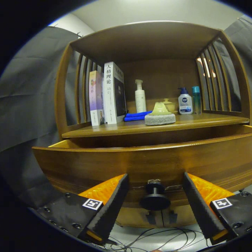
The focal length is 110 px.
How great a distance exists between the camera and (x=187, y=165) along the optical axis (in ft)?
0.393

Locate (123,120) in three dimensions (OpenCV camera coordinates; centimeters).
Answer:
(-1.1, -2.5, 43.2)

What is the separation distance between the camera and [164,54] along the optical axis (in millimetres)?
453

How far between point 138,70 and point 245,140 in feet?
1.959

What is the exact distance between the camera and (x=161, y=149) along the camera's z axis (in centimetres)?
12.4

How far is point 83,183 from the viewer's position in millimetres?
166

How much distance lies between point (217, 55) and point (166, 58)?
0.994ft

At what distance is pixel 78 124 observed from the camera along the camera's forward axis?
1.273 feet

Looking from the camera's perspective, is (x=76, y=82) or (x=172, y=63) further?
(x=172, y=63)

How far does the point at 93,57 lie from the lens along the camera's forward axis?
45.1 cm

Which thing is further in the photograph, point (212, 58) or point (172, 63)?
point (172, 63)

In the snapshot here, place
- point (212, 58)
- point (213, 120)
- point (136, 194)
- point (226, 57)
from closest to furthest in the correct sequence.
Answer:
point (136, 194) < point (213, 120) < point (212, 58) < point (226, 57)

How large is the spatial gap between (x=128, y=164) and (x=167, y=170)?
0.161 ft

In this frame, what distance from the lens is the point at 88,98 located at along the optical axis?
0.419m

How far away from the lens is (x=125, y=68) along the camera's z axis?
56.8 centimetres

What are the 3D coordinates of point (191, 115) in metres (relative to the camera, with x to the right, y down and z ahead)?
(0.246, -0.050, 0.383)

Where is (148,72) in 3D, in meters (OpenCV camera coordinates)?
(0.100, -0.325, 0.539)

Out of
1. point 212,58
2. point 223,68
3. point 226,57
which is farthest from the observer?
point 226,57

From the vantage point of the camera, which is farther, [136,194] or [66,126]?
[66,126]

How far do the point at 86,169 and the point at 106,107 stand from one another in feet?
0.917

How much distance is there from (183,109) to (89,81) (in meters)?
0.407

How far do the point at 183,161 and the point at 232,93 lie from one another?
1088 millimetres

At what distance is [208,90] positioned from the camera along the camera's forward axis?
1.259 feet
